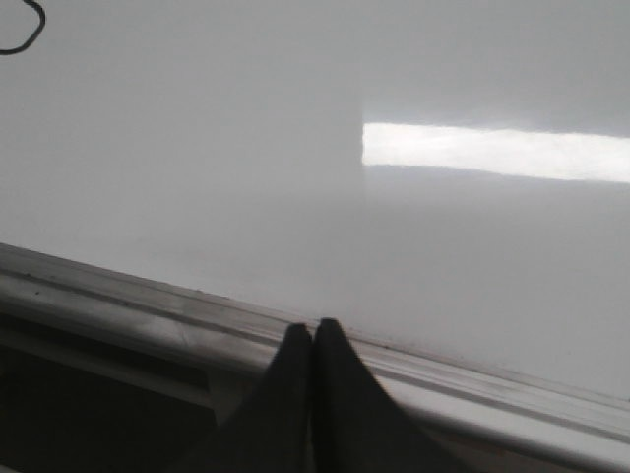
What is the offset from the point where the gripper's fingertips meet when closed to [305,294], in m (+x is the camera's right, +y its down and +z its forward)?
(-0.006, -0.006, 0.062)

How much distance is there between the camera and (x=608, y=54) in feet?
0.606

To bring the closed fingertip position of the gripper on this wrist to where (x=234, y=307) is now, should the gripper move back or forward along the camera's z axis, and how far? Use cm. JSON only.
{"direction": "forward", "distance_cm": 6.2}

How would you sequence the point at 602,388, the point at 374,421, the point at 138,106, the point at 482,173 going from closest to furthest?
the point at 374,421, the point at 602,388, the point at 482,173, the point at 138,106

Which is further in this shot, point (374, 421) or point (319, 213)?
point (319, 213)

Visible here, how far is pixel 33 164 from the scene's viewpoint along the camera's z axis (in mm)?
207

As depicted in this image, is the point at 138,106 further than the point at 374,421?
Yes

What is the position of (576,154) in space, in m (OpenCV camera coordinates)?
(0.097, -0.027, 0.182)

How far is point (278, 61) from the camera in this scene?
0.203 meters

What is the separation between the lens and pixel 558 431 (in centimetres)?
15.5

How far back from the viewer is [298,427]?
7.1 centimetres

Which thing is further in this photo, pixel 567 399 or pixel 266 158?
pixel 266 158

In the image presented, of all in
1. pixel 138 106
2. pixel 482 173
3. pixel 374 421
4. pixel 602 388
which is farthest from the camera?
pixel 138 106

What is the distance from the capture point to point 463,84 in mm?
191

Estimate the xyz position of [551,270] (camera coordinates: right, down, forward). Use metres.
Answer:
(0.082, 0.016, 0.170)

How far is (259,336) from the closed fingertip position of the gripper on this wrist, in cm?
7.1

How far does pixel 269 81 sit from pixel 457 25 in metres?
0.080

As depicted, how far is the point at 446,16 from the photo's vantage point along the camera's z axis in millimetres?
198

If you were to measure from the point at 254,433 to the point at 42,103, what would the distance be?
0.201m

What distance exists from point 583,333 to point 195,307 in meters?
0.137

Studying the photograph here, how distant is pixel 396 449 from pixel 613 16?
0.195 m

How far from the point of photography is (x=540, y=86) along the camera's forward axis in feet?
0.611

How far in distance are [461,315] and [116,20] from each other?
0.194 metres

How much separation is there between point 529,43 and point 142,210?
16.7 centimetres

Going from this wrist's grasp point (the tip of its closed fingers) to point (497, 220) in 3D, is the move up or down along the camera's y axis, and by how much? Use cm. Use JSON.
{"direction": "up", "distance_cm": 3.4}

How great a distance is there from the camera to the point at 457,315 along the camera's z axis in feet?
0.560

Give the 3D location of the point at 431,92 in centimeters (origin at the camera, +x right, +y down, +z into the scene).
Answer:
(4.5, -5.3, 19.2)
